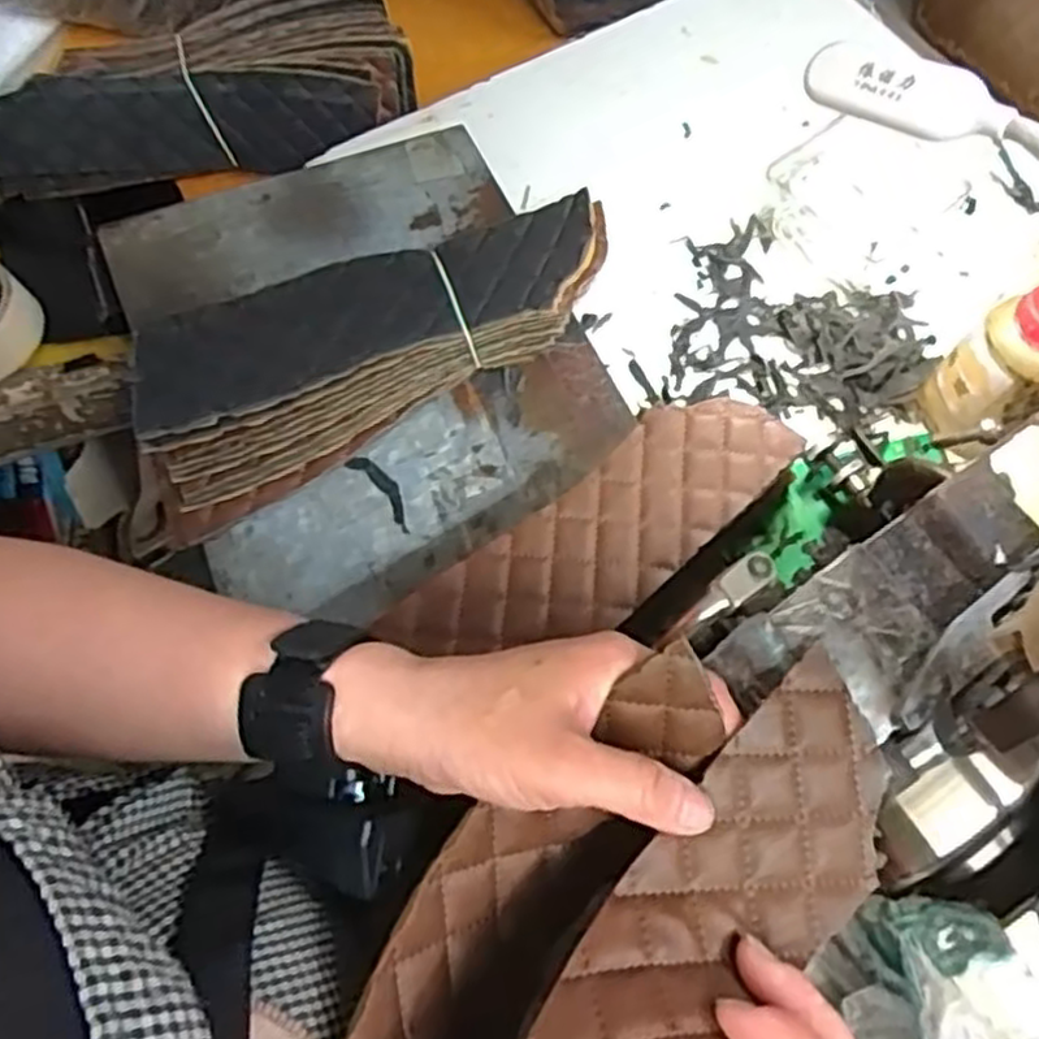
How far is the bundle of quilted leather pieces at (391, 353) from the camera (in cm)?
51.9
